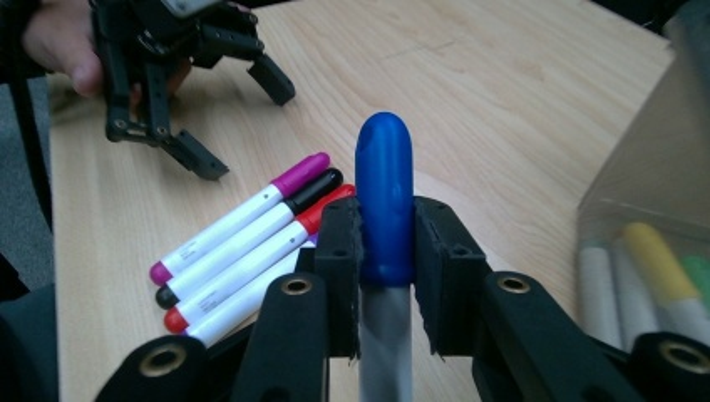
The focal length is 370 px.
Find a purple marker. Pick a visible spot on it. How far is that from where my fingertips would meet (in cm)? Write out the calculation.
Where the fingertips would meet: pixel (383, 222), depth ~ 11.2 cm
Purple marker: pixel (308, 168), depth ~ 24.9 cm
Forward = object depth - fingertip depth = 24.9 - 11.2 = 13.7 cm
Right of the fingertips ~ -4.0 cm
Down from the fingertips ~ -2.9 cm
Total distance = sqrt(forward**2 + right**2 + down**2) = sqrt(13.7**2 + (-4.0)**2 + (-2.9)**2) = 14.6 cm
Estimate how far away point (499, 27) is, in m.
0.408
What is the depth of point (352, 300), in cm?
7.4
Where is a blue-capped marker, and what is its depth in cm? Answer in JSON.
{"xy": [382, 153], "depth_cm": 10.9}
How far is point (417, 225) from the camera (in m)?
0.097
